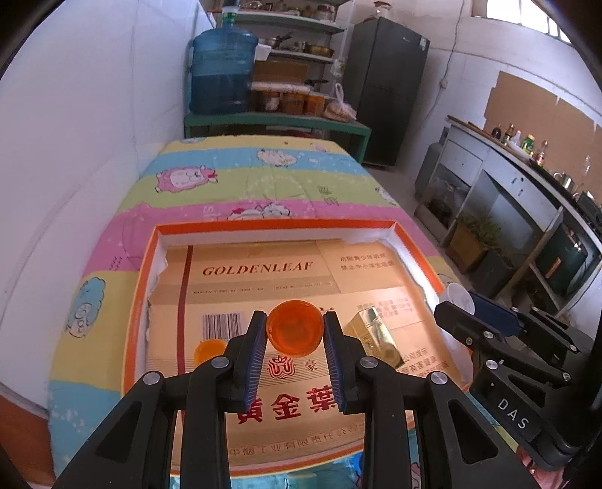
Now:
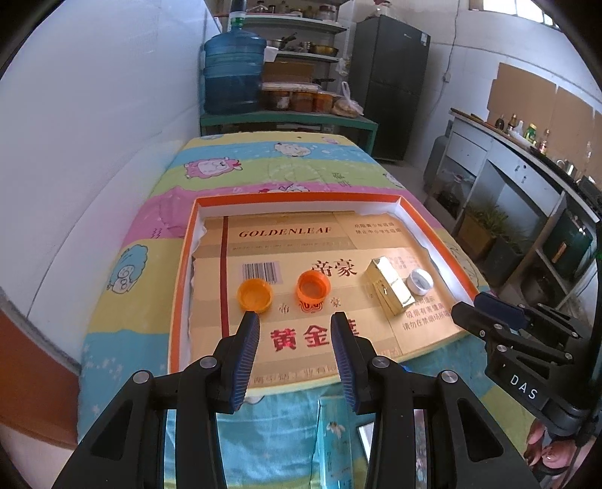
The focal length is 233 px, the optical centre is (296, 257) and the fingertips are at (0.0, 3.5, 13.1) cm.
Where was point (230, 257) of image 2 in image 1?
[189, 304]
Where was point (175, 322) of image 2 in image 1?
[127, 381]
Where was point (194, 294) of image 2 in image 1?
[149, 350]
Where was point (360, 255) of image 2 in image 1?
[344, 301]
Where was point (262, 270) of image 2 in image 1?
[225, 323]
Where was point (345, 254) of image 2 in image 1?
[327, 301]
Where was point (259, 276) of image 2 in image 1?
[221, 331]
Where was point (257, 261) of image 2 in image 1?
[220, 312]
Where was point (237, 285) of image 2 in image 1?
[196, 343]
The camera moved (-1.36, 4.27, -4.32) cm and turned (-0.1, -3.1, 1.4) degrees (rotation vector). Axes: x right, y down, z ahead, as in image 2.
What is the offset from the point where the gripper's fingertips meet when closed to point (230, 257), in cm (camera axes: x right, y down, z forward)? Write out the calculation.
In image 1: (189, 304)
Lens distortion: too large to triangulate
Estimated depth ~ 23.3 cm
Right of the camera ~ -6.8 cm
Down from the camera ~ -0.1 cm
Offset = (right, down, depth) - fingertips = (-6.8, -0.1, 23.3) - (0.0, 3.5, 13.1) = (-6.8, -3.6, 10.2) cm
Between the fingers? no
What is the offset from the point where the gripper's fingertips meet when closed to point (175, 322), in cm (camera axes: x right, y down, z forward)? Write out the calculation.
In image 1: (127, 381)
Lens distortion: too large to triangulate
Estimated depth ~ 15.4 cm
Right of the camera ~ -9.1 cm
Down from the camera ~ 4.8 cm
Offset = (right, down, depth) - fingertips = (-9.1, 4.8, 15.4) - (0.0, 3.5, 13.1) = (-9.1, 1.3, 2.3) cm
Between the fingers? no
